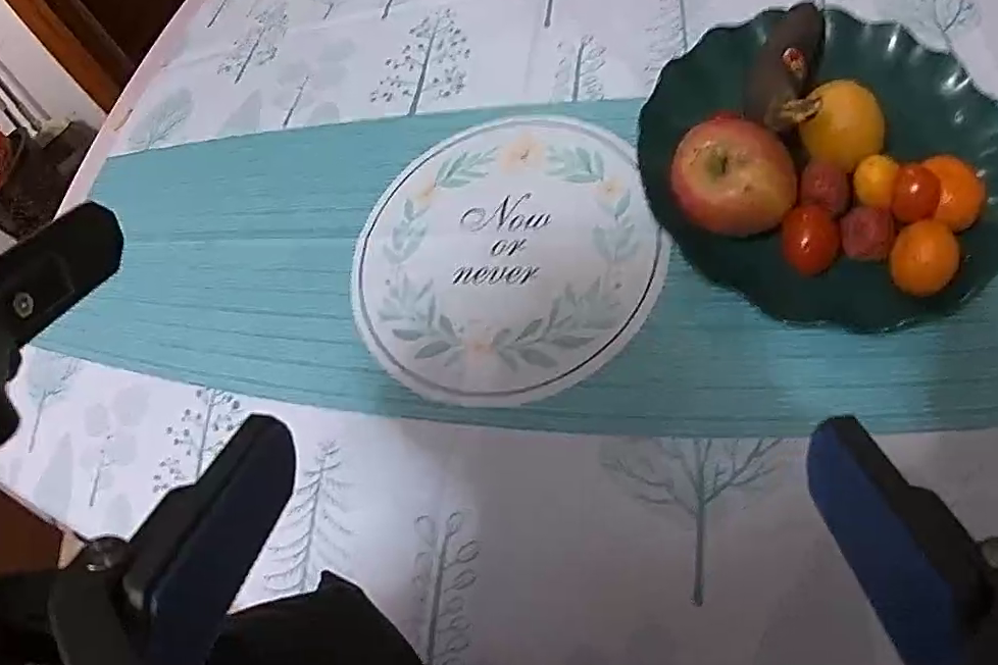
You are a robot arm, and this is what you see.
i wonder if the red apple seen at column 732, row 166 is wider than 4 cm yes
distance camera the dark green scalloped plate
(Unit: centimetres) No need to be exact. It's roughly 35 cm from the lens.
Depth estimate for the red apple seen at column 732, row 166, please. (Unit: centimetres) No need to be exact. Looks like 31 cm.
